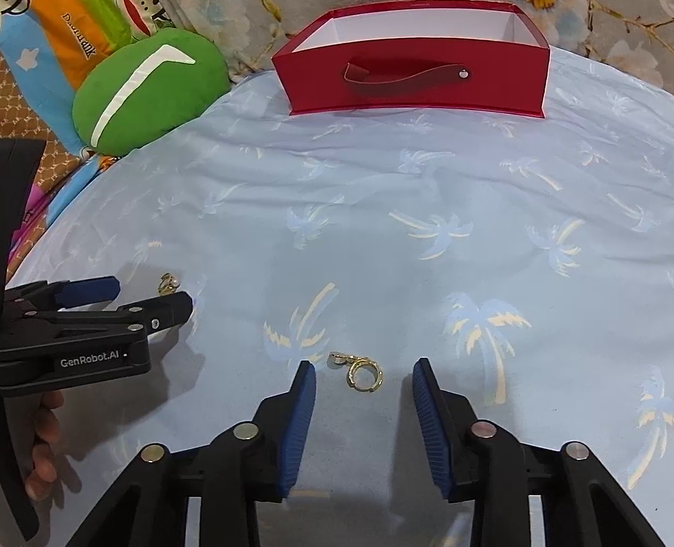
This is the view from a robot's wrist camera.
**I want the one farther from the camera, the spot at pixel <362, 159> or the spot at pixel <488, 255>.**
The spot at pixel <362, 159>

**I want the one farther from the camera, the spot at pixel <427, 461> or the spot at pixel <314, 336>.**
The spot at pixel <314, 336>

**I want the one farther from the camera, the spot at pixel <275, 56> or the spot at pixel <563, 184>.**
The spot at pixel <275, 56>

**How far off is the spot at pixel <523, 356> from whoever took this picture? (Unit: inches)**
About 4.7 inches

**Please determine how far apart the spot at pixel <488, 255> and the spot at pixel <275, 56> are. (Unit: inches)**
About 14.0 inches

